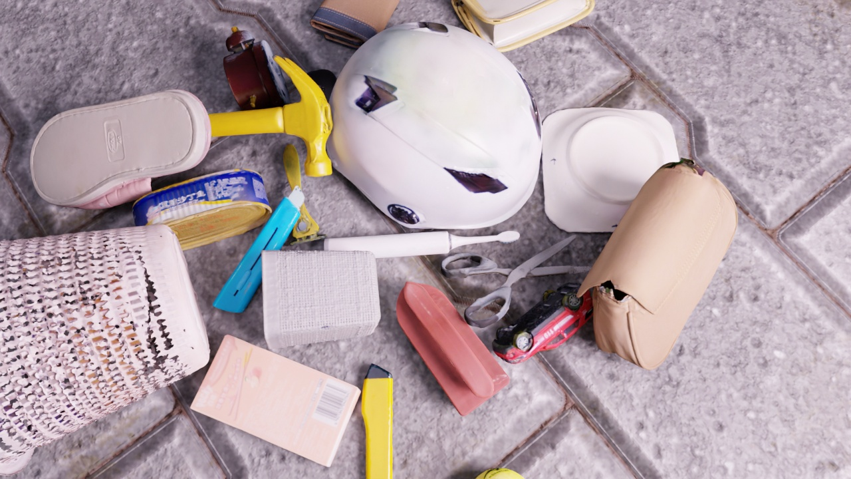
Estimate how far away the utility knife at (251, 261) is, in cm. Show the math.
Edge pixels: (303, 194), (225, 310)
Physical span across the line of sight ≈ 15.7 cm
Span in pixels = sqrt((303 - 225)^2 + (310 - 194)^2) = 140 px
Focal length ≈ 610 px
Depth = focal length * physical span / span in pixels = 610 * 15.7 / 140 = 68.4 cm
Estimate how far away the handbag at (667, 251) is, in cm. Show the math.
Edge pixels: (709, 172), (605, 352)
Physical span across the line of sight ≈ 21.2 cm
Span in pixels = sqrt((709 - 605)^2 + (352 - 172)^2) = 208 px
Depth = focal length * physical span / span in pixels = 610 * 21.2 / 208 = 62.2 cm
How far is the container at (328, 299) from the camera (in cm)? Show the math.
Edge pixels: (262, 299), (379, 299)
Physical span across the line of sight ≈ 12.2 cm
Span in pixels = 379 - 262 = 117 px
Depth = focal length * physical span / span in pixels = 610 * 12.2 / 117 = 63.6 cm
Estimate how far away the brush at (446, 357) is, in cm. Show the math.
Edge pixels: (405, 283), (489, 398)
Physical span across the line of sight ≈ 14.9 cm
Span in pixels = sqrt((489 - 405)^2 + (398 - 283)^2) = 142 px
Depth = focal length * physical span / span in pixels = 610 * 14.9 / 142 = 64.0 cm
